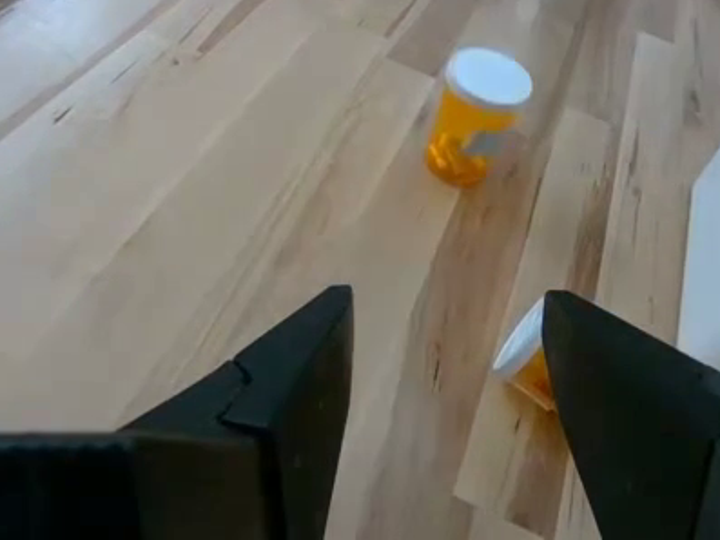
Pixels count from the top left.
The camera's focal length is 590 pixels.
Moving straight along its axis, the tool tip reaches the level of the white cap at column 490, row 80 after 21 centimeters.
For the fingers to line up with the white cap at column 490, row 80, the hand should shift 3 centimeters right.
